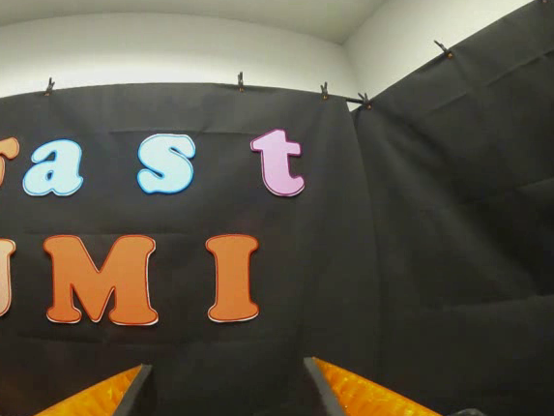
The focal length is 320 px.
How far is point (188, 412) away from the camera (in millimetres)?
774

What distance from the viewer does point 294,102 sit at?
132.4 centimetres

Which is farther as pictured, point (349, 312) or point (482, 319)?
point (349, 312)

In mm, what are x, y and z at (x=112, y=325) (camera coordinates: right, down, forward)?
(-490, 404, 801)

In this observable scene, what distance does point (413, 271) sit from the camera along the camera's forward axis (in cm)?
104.3

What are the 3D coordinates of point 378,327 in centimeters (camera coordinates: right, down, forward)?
(39.0, 48.7, 105.0)

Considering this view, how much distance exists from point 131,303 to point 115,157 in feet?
1.89

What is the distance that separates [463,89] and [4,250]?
1.84m

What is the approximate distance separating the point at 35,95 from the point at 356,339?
174.2 centimetres

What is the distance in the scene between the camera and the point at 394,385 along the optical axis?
90.9cm

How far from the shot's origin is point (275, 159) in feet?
3.79

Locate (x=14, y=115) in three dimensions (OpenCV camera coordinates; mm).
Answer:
(-1082, -504, 952)

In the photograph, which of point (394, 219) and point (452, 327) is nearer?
point (452, 327)

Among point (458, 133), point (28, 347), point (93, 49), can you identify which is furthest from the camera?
point (93, 49)

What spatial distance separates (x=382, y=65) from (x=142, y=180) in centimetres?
204.1

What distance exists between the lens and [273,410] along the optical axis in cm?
84.9

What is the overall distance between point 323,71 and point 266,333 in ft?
7.36

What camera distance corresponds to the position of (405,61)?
186.9 cm

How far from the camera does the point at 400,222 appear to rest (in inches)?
44.92

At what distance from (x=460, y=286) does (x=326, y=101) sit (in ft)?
3.45

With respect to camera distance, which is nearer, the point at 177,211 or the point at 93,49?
the point at 177,211

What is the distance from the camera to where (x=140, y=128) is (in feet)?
3.48

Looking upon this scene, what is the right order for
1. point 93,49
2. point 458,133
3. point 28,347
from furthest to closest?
point 93,49 > point 458,133 > point 28,347
